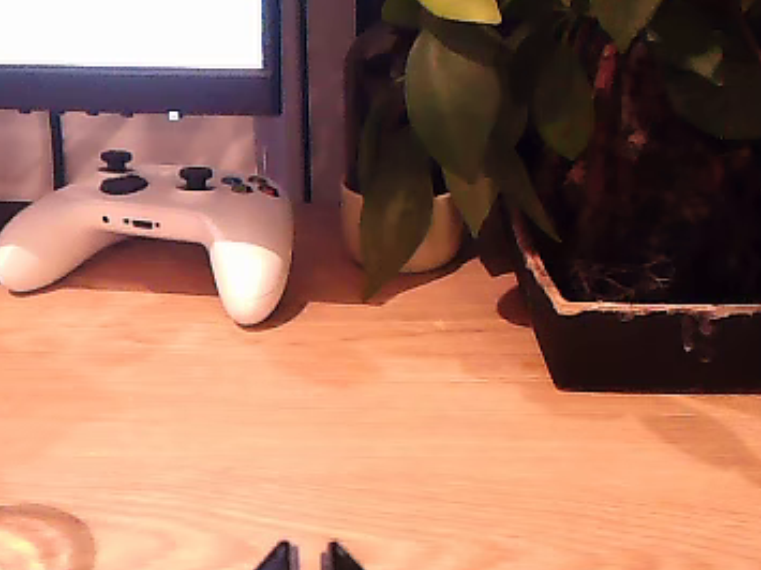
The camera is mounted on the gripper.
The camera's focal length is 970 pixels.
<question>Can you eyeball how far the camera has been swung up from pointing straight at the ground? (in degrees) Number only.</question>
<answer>64</answer>
